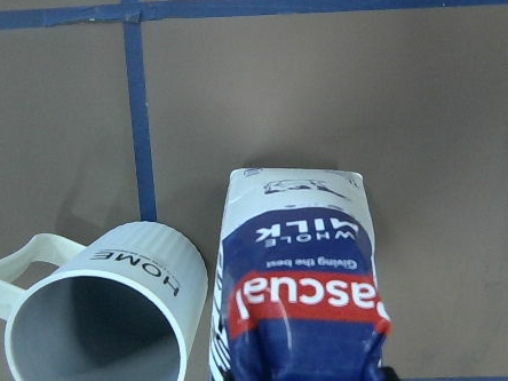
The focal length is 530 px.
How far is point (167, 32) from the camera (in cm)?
29.9
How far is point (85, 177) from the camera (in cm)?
32.1
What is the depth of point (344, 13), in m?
0.29
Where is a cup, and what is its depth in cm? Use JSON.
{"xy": [100, 335], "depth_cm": 31.5}
